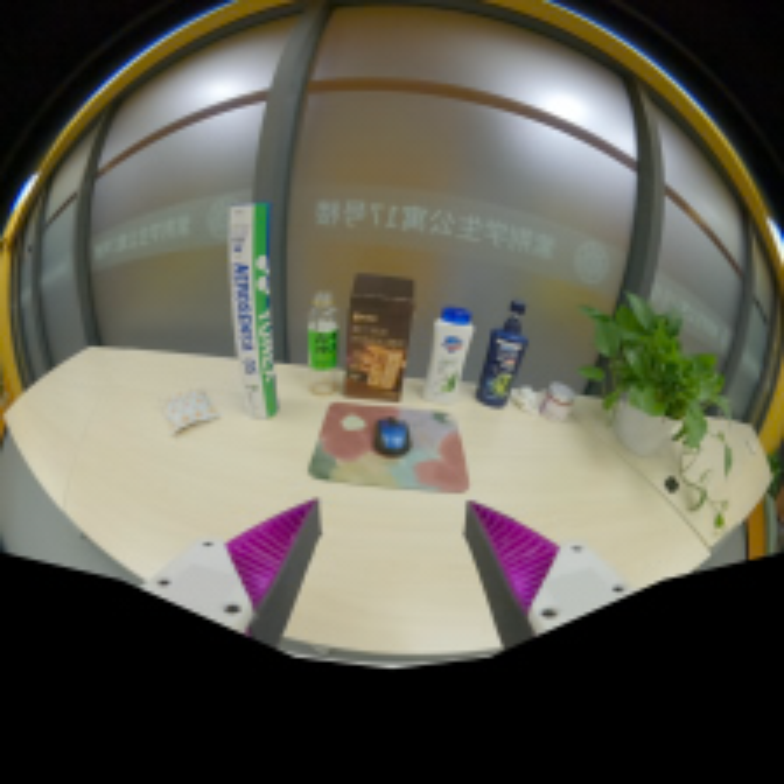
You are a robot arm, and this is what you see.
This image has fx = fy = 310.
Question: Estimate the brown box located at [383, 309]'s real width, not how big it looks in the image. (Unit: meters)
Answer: 0.111 meters

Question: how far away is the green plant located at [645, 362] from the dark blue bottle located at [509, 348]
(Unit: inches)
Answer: 12.3 inches

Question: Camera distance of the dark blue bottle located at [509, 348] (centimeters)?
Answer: 58.5 centimeters

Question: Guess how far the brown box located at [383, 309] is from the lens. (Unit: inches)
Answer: 21.0 inches

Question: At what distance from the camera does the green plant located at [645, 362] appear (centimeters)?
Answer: 46.3 centimeters

